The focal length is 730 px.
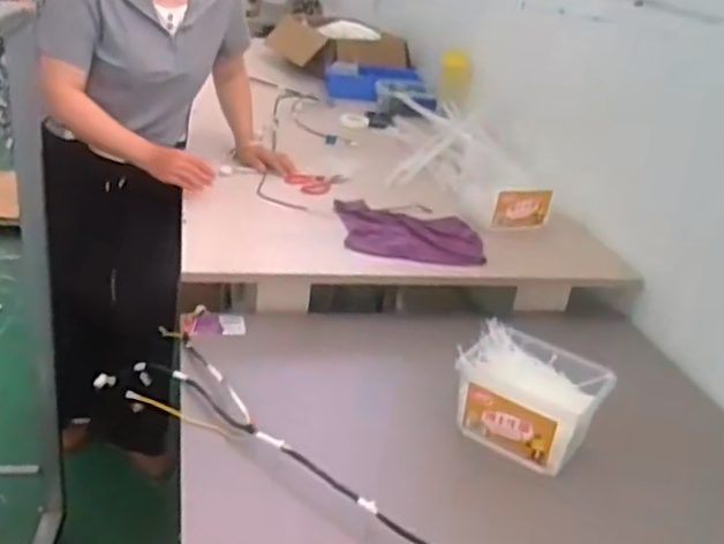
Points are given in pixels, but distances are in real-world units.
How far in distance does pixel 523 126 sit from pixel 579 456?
0.88 m

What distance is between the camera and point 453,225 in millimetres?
1454

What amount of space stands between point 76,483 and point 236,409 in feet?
3.04

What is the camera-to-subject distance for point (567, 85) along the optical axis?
1591mm

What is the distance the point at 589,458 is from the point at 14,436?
1251 mm

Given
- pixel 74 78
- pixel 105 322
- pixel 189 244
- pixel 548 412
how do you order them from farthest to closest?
1. pixel 105 322
2. pixel 74 78
3. pixel 189 244
4. pixel 548 412

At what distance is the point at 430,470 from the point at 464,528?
102 millimetres

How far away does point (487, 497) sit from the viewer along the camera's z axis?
109.5cm

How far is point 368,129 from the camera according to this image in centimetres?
202.0

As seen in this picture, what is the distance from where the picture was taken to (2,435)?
5.357 feet

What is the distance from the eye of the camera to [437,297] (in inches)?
73.12

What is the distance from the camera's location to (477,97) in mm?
2009

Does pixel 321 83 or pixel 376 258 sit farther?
pixel 321 83

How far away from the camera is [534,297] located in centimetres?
142.6

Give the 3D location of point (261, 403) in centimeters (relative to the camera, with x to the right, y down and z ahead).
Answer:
(-16.1, 21.1, 116.8)

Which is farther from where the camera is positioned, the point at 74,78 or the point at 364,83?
the point at 364,83

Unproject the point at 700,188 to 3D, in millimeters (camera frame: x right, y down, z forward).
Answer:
(540, -133, 1168)

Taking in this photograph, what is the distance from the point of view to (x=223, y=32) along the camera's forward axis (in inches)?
60.33

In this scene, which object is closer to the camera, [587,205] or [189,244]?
[189,244]

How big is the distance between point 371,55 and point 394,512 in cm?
176.9

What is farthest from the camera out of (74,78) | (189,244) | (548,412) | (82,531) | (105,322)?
(105,322)

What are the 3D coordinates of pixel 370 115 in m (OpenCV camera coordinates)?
(0.026, -0.463, 2.166)

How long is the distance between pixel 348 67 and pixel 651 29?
4.058 ft
